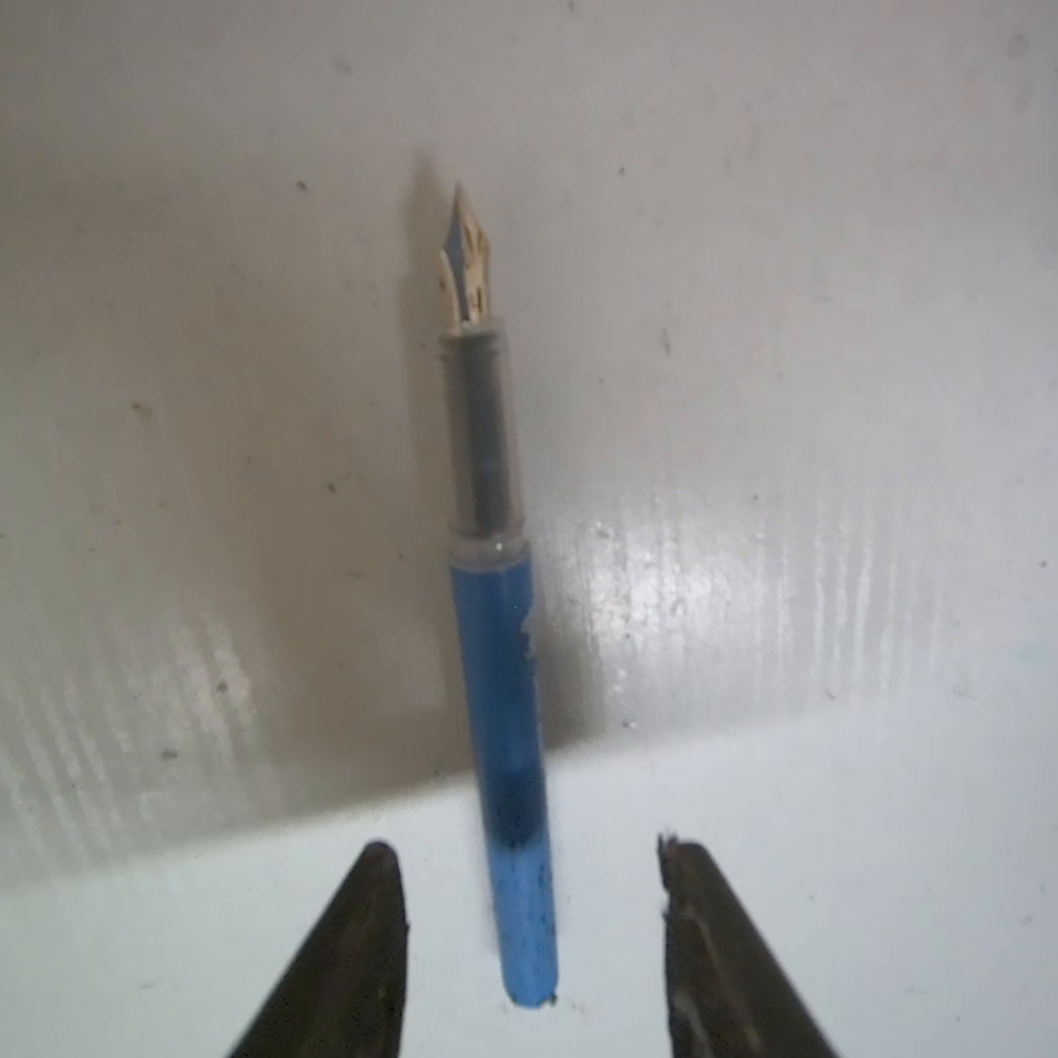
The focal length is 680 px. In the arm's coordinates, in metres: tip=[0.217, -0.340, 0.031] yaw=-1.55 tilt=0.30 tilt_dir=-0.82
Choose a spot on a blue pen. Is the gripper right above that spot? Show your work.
Blue pen: at (494, 648)
Spot straight below the gripper: (507, 799)
Gap right in the image ≈ -0.001 m
Gap up in the image ≈ 0.025 m
Image right, in the arm's axes = (cos(yaw), sin(yaw)) = (cos(-1.55), sin(-1.55)) = (0.021, -1.000)
Image up, in the arm's axes = (-sin(yaw), cos(yaw)) = (1.000, 0.021)
Move = gap right × image right + gap up × image up = -0.001 × (0.021, -1.000) + 0.025 × (1.000, 0.021) = (0.025, 0.002) m
Target = tip + move = (0.217, -0.340) + (0.025, 0.002) = (0.242, -0.338) m
Length of the move = √(0.025² + 0.002²) = 0.025 m
Lined up (within 0.02 m)? 0.025 ≥ 0.02, so no
